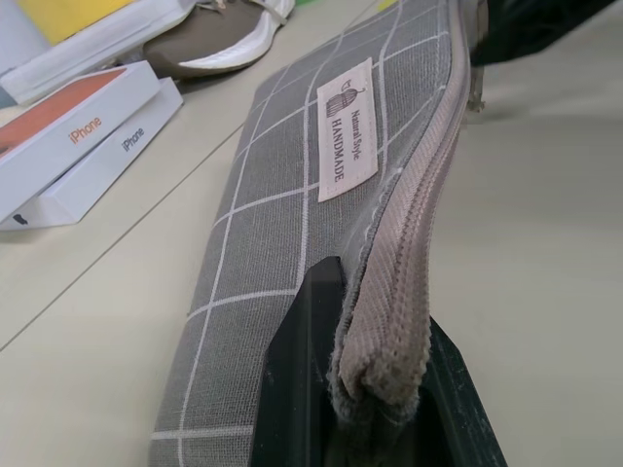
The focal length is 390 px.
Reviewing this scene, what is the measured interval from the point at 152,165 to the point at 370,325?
0.275 meters

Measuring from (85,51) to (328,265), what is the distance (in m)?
0.378

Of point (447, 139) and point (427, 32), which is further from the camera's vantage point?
point (427, 32)

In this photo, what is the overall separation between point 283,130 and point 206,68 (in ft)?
0.845

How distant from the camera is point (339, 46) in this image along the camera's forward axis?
17.2cm

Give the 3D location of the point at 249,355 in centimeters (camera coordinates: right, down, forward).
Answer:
(-1.6, 3.2, 10.1)

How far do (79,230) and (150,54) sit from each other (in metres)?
0.198

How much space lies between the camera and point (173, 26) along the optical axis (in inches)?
14.15

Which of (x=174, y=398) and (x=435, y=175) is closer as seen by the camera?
(x=435, y=175)

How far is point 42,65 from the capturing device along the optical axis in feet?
1.172

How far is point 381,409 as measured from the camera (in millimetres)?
58

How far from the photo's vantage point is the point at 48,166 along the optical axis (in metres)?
0.247

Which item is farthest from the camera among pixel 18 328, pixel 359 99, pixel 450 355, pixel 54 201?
pixel 54 201

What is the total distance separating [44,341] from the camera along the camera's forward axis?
18.0 cm

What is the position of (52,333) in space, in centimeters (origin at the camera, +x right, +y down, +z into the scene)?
(-12.4, 4.7, 18.3)

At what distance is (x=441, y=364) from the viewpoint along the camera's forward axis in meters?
0.061

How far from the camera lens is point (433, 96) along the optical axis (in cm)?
10.8

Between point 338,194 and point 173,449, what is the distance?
0.273 ft

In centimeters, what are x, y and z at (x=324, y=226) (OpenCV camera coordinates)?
(0.4, -0.3, 11.5)

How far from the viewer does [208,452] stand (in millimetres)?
92

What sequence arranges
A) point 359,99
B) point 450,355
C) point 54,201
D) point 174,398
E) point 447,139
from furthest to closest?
1. point 54,201
2. point 359,99
3. point 174,398
4. point 447,139
5. point 450,355

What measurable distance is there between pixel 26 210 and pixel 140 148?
0.313 feet

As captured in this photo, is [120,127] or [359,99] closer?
[359,99]
